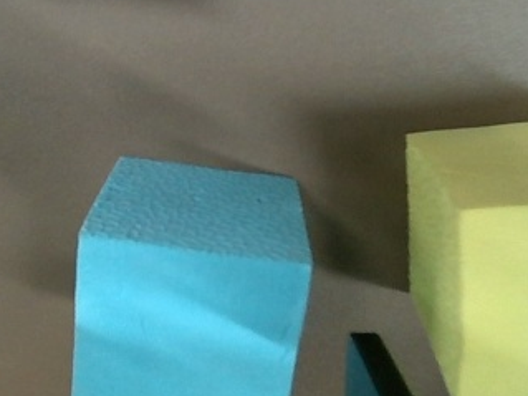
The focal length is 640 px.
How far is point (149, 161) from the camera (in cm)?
21.6
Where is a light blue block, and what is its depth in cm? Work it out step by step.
Pixel: (196, 254)
Edge pixels: (76, 292), (301, 320)
Size in the image = √((301 − 76)² + (320 − 292)²) = 227 px
Physical size ≈ 5.8 cm
Distance = focal length × physical size / size in the image = 640 × 5.8 / 227 = 16.4 cm
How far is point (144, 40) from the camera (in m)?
0.206
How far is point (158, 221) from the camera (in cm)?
17.3
